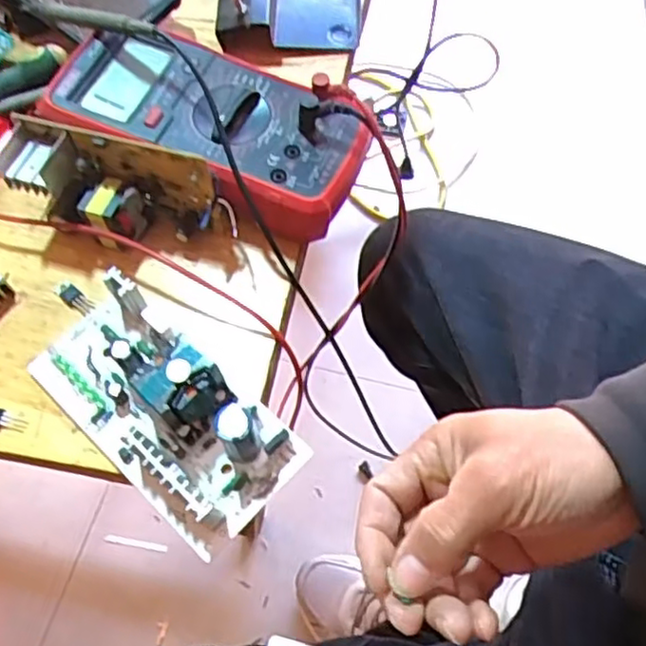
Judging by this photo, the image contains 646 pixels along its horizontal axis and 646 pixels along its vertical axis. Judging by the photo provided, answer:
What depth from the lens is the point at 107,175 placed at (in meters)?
0.387

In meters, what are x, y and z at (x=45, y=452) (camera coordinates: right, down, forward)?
(-0.143, 0.067, 0.353)

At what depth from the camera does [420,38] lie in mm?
1104

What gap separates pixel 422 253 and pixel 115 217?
283 millimetres

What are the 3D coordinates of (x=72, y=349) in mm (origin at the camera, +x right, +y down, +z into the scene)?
(-136, 14, 375)

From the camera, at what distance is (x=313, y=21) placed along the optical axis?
50.5cm

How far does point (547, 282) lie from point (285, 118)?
0.243 metres

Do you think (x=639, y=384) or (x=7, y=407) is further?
(x=7, y=407)

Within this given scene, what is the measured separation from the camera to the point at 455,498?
296 millimetres

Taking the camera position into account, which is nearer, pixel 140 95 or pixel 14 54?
pixel 140 95

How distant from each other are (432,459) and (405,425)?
604 millimetres

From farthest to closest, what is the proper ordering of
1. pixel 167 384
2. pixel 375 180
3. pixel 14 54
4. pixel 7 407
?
pixel 375 180 > pixel 14 54 > pixel 7 407 > pixel 167 384

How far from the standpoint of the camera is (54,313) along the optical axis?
0.389m

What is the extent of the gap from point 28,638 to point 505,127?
1.206 m

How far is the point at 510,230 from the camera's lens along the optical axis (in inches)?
22.87

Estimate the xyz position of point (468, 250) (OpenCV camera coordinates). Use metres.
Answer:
(0.121, -0.060, 0.570)

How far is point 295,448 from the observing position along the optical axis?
34.1cm

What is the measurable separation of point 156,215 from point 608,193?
1.224 metres

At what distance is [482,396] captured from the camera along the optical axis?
54.3cm

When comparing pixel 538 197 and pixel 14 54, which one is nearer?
pixel 14 54

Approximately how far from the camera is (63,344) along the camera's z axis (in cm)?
37.7

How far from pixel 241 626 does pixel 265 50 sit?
0.657 m

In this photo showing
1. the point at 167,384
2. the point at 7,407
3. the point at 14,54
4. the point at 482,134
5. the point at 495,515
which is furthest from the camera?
the point at 482,134
